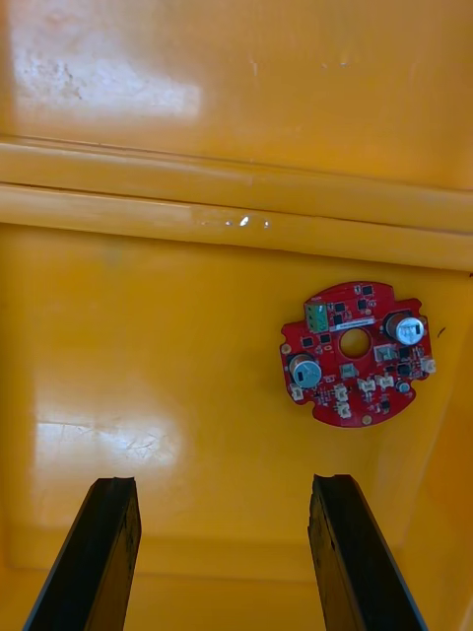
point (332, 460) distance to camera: 26.8 cm.
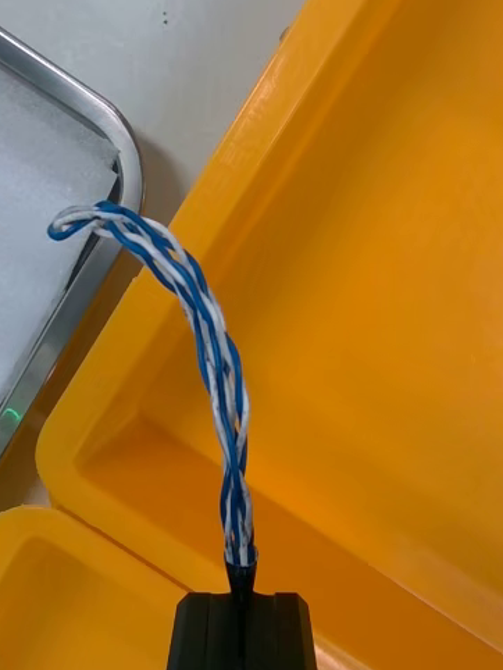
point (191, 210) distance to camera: 18.1 cm.
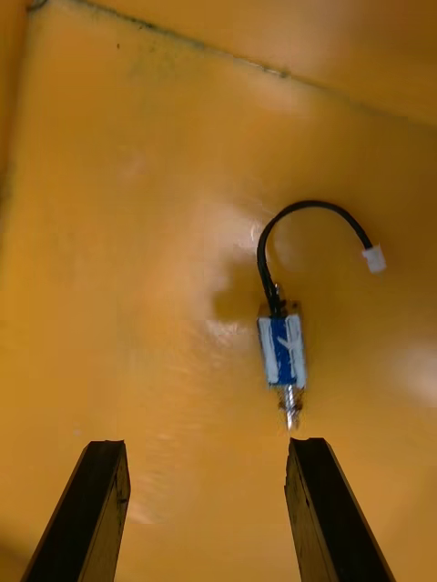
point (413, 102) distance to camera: 10.4 cm.
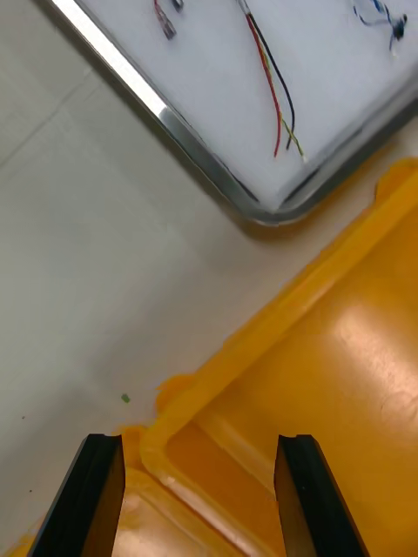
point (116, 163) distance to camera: 25.6 cm.
